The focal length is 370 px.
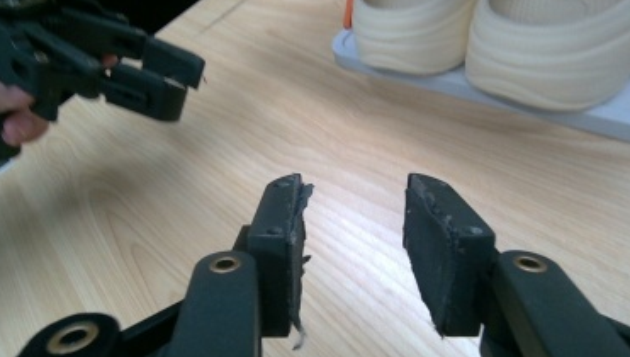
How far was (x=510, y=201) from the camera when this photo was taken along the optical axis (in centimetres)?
19.4

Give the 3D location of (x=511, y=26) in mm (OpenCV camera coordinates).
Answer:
(99, -76, 182)

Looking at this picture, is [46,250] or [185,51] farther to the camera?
[46,250]

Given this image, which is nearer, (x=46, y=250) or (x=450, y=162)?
(x=450, y=162)

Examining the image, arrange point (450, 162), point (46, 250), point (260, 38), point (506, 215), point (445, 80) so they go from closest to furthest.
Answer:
point (506, 215)
point (450, 162)
point (445, 80)
point (46, 250)
point (260, 38)

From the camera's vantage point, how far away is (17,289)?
27.1cm

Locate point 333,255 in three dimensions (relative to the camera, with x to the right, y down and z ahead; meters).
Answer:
(0.011, 0.044, 0.208)

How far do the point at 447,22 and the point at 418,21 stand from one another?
0.058 feet

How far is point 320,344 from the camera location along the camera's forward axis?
181 millimetres

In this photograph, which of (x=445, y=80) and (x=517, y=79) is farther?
(x=445, y=80)

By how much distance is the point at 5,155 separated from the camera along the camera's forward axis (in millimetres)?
240

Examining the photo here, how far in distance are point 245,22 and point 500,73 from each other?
0.297m

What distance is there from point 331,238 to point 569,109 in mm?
148

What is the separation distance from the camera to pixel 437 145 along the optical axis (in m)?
0.231

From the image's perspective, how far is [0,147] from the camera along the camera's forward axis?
0.236m

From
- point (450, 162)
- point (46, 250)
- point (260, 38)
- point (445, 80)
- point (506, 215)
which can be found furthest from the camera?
point (260, 38)

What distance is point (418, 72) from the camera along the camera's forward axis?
0.244 meters

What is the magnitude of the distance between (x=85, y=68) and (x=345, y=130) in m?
0.158

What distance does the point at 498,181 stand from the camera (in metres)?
0.203

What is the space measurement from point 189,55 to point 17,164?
0.251 metres

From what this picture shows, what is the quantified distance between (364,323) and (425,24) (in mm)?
173

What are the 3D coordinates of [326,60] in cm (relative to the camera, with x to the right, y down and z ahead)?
(1.1, -10.2, 32.1)

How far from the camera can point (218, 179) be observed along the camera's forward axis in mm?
274
